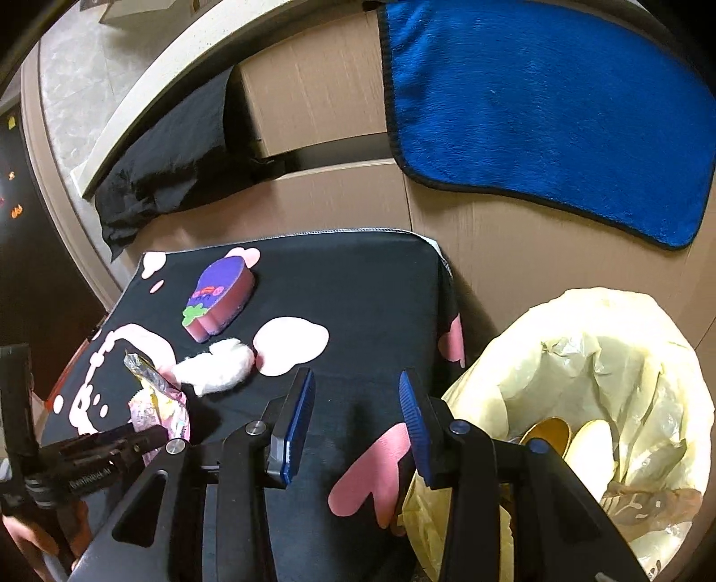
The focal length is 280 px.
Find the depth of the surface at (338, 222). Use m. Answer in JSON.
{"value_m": 0.309}
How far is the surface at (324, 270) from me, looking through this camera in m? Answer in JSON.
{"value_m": 0.287}
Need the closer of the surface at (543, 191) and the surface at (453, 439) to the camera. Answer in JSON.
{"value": "surface at (453, 439)"}
